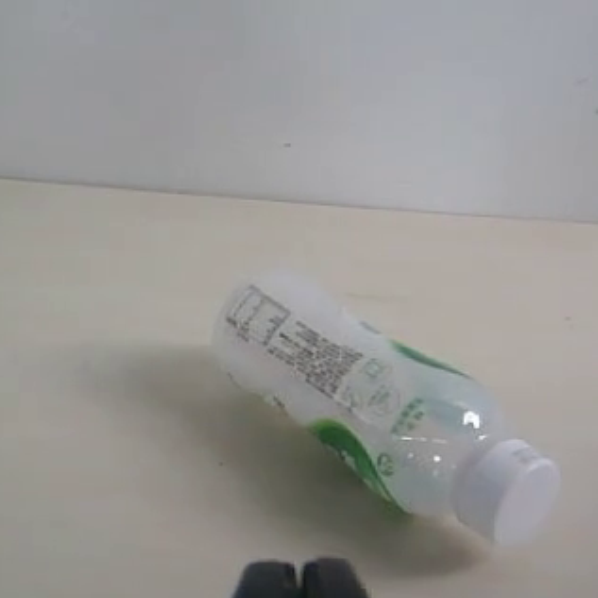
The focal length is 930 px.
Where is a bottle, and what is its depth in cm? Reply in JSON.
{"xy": [410, 421], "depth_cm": 35.6}
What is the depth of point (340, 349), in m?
0.392
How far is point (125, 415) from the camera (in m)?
0.471
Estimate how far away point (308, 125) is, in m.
0.672
